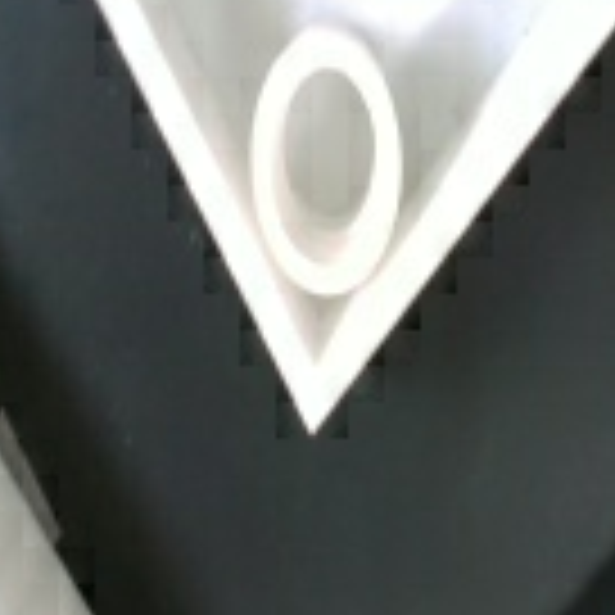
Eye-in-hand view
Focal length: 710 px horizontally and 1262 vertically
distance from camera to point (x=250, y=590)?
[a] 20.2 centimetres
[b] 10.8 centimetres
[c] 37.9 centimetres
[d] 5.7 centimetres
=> a
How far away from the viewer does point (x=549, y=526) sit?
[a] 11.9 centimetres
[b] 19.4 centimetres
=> b
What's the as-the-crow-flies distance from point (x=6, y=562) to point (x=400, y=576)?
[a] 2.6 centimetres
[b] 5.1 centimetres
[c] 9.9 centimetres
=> c
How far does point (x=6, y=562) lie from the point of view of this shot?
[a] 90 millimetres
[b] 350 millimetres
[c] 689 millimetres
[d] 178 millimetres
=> d
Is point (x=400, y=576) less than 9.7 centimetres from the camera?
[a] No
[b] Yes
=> a
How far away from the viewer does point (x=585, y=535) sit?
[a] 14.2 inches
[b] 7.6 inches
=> b
